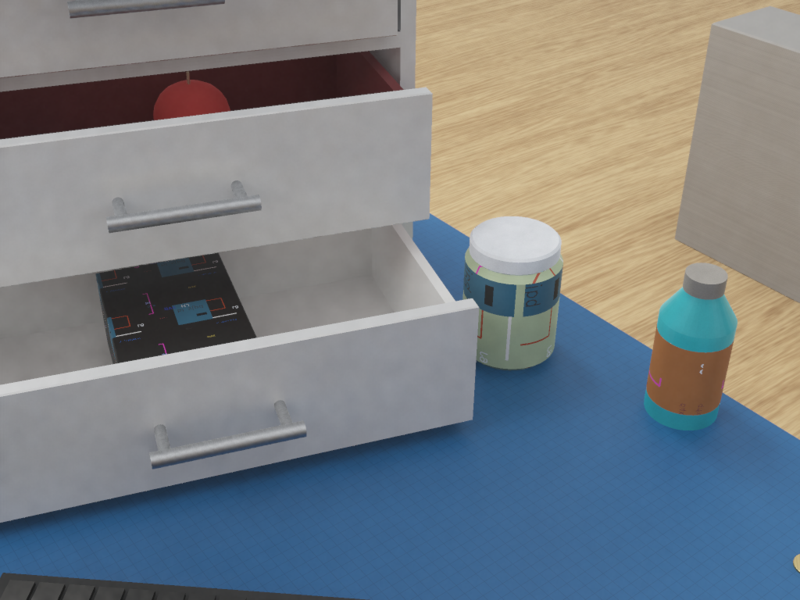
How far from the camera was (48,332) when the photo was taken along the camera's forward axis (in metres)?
0.882

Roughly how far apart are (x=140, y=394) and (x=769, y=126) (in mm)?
2055

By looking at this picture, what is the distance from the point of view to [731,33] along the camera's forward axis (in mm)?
2409

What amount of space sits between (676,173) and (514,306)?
7.884 feet

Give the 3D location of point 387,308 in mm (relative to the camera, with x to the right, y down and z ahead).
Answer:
(-11, 7, 916)

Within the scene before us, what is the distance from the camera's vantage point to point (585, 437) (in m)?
0.799

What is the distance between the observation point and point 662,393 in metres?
0.799

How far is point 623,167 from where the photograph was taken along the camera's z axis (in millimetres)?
3120

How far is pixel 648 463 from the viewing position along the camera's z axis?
30.48 inches

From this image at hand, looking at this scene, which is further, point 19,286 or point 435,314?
point 19,286

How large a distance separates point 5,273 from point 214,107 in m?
0.236

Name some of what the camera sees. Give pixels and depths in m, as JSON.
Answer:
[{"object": "bottle", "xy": [691, 351], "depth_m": 0.767}]

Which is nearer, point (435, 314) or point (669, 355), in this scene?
point (435, 314)

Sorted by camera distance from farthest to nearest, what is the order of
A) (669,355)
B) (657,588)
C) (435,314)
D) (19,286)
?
(19,286)
(669,355)
(435,314)
(657,588)

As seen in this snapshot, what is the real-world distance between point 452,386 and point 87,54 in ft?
1.146

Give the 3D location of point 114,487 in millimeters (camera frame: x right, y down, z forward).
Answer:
(-194, 127, 715)

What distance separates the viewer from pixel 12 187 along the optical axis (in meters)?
0.688

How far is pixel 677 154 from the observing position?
3.200m
